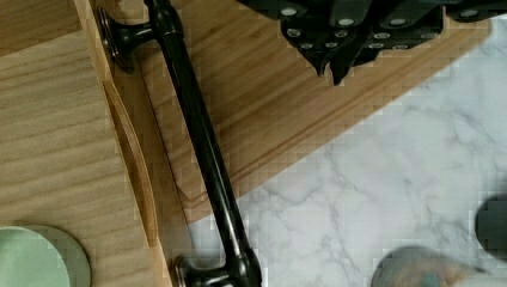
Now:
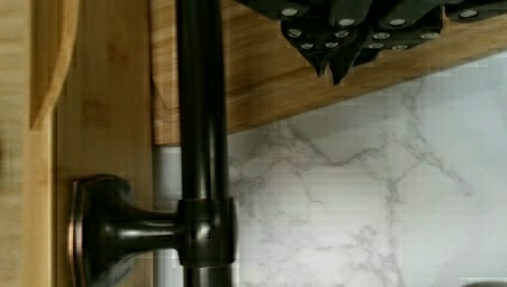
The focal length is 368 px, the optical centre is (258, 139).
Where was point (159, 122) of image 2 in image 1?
[186, 210]
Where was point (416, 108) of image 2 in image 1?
[333, 158]
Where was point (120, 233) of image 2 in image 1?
[203, 283]
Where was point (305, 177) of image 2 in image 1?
[282, 217]
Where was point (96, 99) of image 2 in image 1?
[164, 216]
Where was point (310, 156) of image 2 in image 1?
[281, 203]
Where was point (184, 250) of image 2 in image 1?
[237, 282]
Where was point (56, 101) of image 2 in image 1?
[156, 227]
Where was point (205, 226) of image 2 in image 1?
[243, 268]
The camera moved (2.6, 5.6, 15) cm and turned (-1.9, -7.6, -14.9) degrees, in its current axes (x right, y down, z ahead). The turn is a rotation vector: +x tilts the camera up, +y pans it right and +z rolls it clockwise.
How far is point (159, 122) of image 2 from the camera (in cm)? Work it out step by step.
Match in image 1: (186, 210)
Lens distortion: small
Without the rotation = (186, 210) rotated by (1.9, 7.6, 14.9) degrees = (222, 182)
Disparity in x = 222 - 159 = 63 px
Pixels from centre = 222 - 258 = -36 px
Depth = (focal length * move right - pixels from centre * move ahead) / disparity = (368 * 2.6 - (-36) * 15) / 63 = (956.8 - (-540)) / 63 = 1496.8 / 63 = 23.8 cm
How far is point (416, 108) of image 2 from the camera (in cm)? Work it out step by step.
Match in image 1: (333, 158)
Lens distortion: small
Without the rotation = (333, 158) rotated by (1.9, 7.6, 14.9) degrees = (379, 172)
Disparity in y = 172 - 108 = 64 px
Pixels from centre = 172 - 139 = 33 px
Depth = (focal length * move down - pixels from centre * move ahead) / disparity = (368 * 5.6 - 33 * 15) / 64 = (2060.8 - 495) / 64 = 1565.8 / 64 = 24.5 cm
